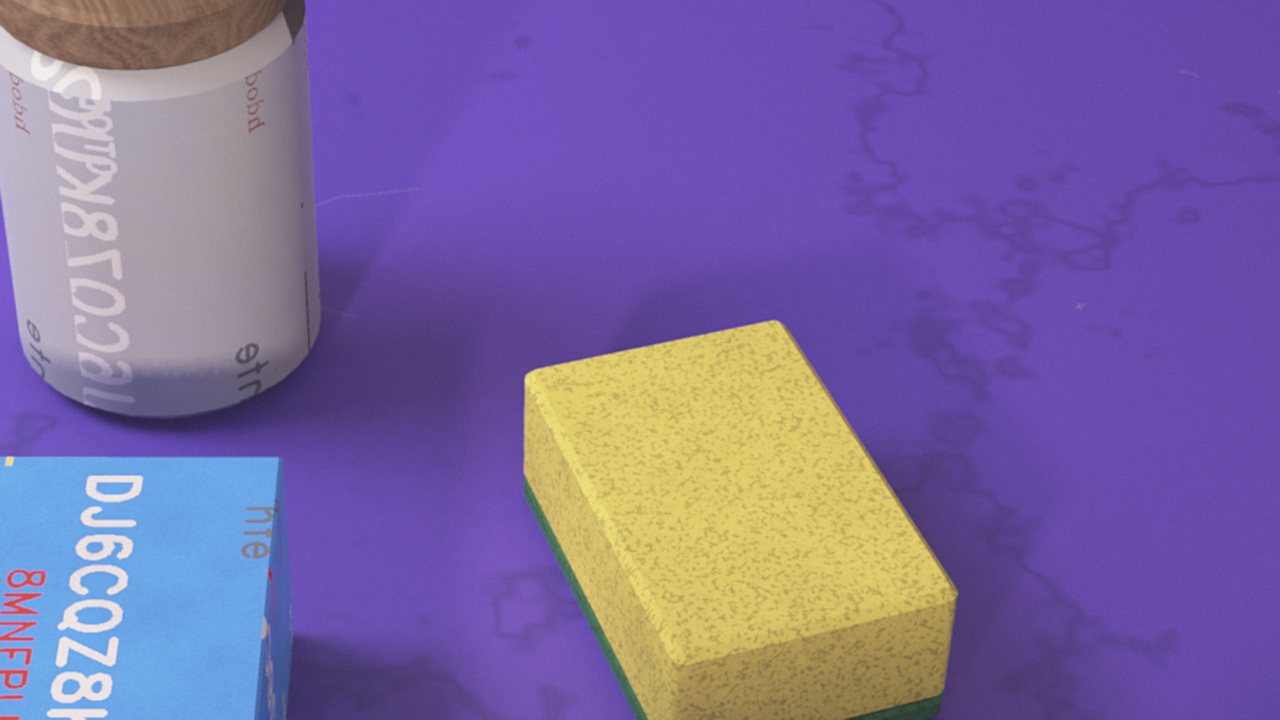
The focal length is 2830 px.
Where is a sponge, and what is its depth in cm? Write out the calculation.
Position in the image: (734, 535)
Edges: (585, 617), (879, 470)
Size in the image = sqrt((879 - 585)^2 + (617 - 470)^2) = 329 px
Actual size ≈ 7.6 cm
Distance = focal length * actual size / size in the image = 2830 * 7.6 / 329 = 65.4 cm
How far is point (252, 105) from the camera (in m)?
0.661
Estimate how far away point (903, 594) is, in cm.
61.5
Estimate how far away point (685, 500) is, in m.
0.636
